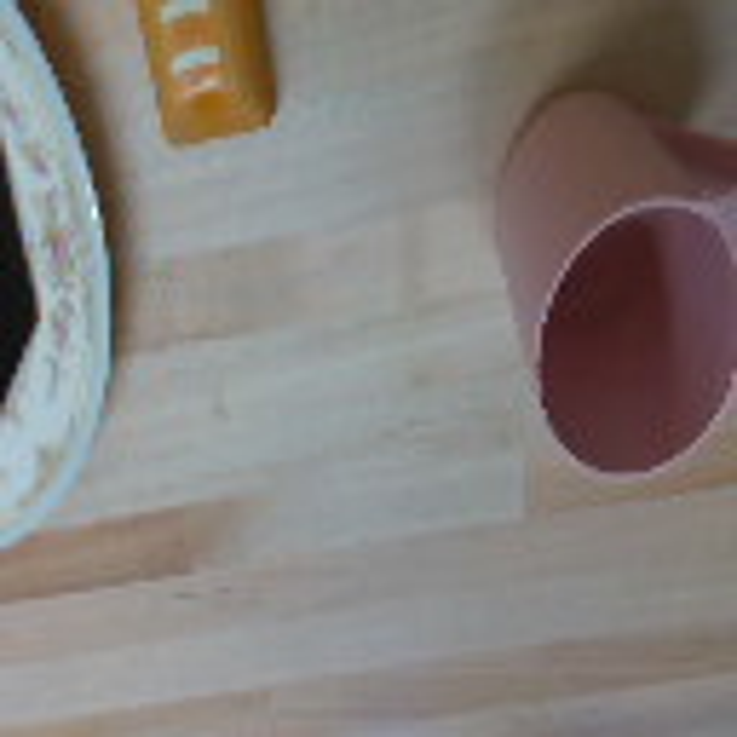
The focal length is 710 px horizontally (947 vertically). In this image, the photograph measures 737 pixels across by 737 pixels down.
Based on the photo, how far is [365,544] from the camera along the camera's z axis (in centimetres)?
40.5

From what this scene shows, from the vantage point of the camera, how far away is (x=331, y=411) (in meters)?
0.376

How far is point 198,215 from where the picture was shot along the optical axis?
0.337m

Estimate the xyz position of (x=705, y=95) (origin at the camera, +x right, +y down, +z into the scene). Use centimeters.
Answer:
(14.9, -9.0, 31.8)

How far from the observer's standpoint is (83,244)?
0.328 m

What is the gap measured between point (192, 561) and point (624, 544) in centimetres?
24.4

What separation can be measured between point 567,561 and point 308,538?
147mm

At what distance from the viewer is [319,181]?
33.2cm

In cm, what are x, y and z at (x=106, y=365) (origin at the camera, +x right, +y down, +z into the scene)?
(-12.9, 0.0, 35.2)

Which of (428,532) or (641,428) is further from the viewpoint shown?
(428,532)

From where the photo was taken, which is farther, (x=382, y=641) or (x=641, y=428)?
(x=382, y=641)

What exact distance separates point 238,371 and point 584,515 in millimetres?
198

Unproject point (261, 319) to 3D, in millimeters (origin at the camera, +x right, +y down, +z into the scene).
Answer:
(-54, -18, 357)

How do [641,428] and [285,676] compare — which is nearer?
[641,428]

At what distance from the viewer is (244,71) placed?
29.2cm

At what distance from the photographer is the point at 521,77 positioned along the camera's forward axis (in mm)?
315

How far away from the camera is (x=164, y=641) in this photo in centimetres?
42.8

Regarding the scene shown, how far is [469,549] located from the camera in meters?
0.406

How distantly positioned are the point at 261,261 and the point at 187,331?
0.048 meters

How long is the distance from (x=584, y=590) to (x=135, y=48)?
31.8 centimetres

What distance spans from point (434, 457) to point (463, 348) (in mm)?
51
